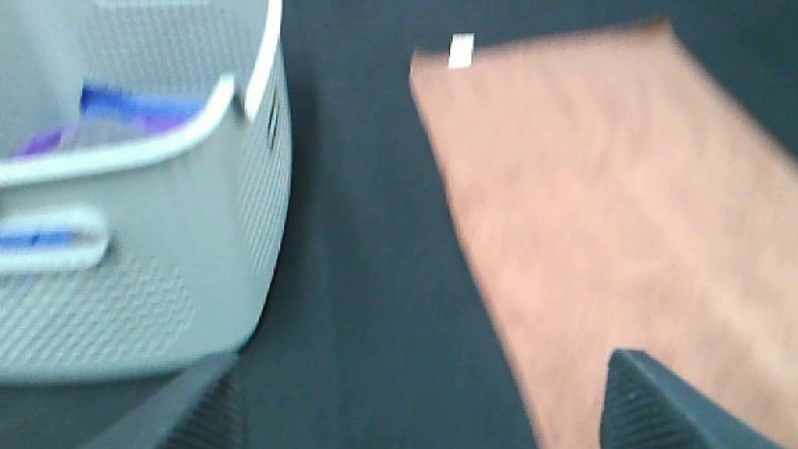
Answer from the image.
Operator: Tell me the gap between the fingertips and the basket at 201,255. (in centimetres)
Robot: Approximately 28.9 centimetres.
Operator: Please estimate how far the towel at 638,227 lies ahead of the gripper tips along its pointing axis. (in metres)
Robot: Approximately 0.392 metres.
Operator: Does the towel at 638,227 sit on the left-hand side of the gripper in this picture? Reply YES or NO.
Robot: NO.
